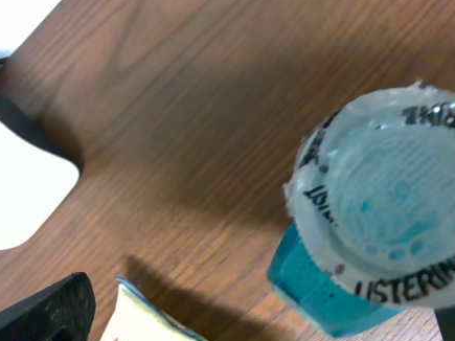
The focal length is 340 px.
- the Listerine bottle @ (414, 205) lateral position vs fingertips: 30 millimetres to the right.
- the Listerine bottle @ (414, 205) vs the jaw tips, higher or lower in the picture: Higher.
